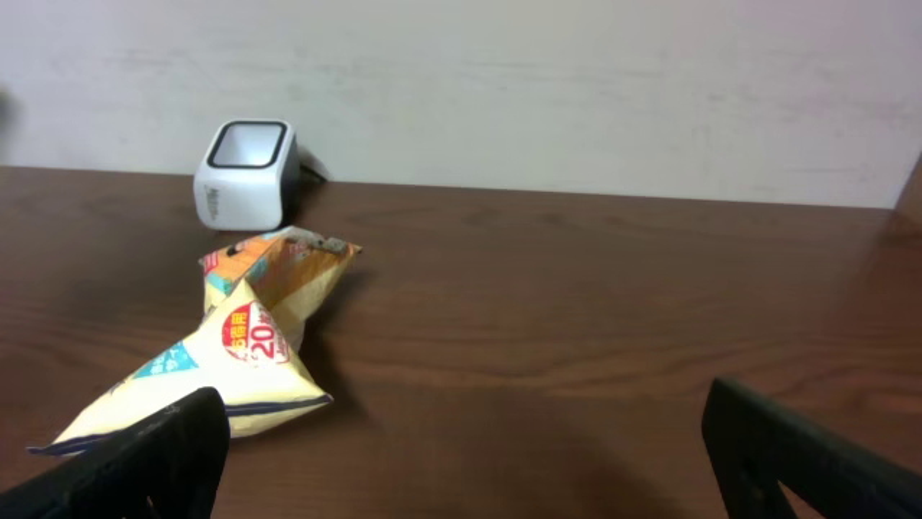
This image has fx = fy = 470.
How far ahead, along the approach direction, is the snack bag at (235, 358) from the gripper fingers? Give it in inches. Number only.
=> 4.5
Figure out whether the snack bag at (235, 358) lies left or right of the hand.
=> left
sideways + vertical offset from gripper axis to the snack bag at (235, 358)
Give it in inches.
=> 4.3 left, then 2.7 down
